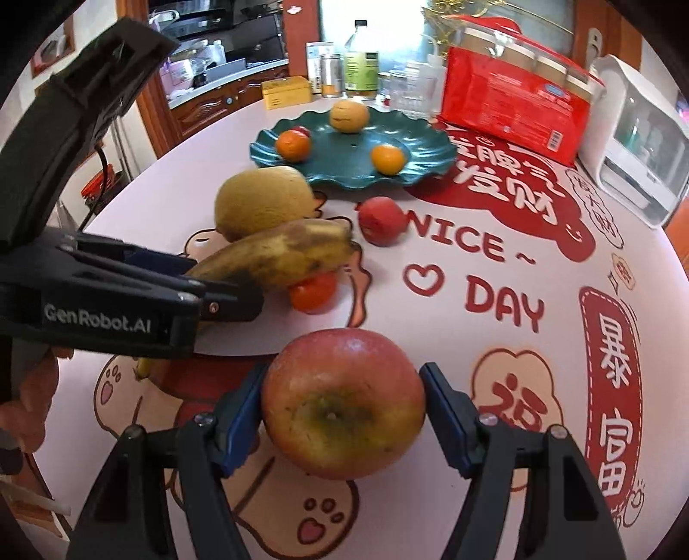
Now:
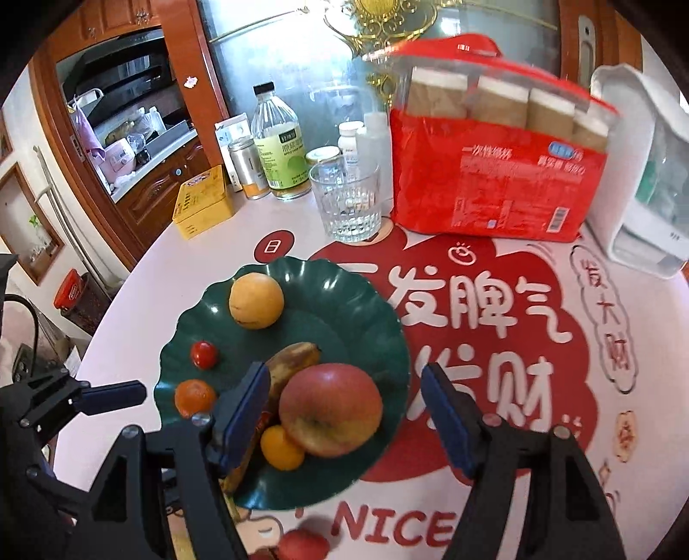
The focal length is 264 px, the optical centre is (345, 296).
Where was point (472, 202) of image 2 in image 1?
[493, 109]
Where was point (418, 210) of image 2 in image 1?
[458, 105]
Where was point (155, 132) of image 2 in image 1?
[214, 63]
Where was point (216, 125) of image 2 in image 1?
[308, 44]
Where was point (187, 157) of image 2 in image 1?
[240, 90]
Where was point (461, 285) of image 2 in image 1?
[485, 149]
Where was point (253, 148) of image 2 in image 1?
[340, 60]
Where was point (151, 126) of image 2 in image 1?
[212, 57]
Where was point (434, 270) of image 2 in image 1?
[466, 140]
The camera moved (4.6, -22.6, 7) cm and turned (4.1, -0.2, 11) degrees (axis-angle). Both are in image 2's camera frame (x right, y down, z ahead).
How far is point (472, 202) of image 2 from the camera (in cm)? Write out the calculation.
In image 1: (493, 109)
Lens distortion: too large to triangulate
Depth by eye ≈ 25.5 cm
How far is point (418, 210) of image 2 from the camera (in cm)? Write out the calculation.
In image 1: (458, 105)
Lens distortion: too large to triangulate
Depth by eye ≈ 28.6 cm
